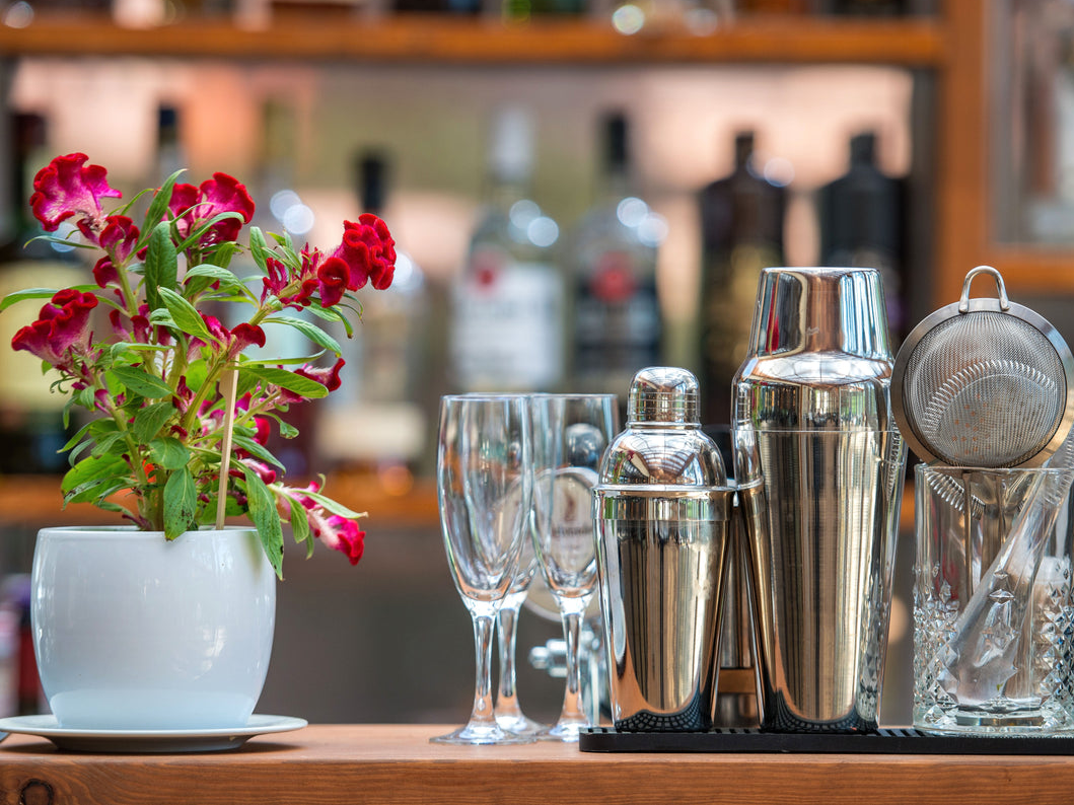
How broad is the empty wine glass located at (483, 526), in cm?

4.6 centimetres

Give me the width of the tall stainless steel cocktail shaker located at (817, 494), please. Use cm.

8.5 centimetres

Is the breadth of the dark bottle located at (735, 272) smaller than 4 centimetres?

no

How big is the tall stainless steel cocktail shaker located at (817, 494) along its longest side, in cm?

25.0 centimetres

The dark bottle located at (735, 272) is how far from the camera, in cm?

207.4 centimetres

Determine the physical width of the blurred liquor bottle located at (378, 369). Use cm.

7.3 centimetres

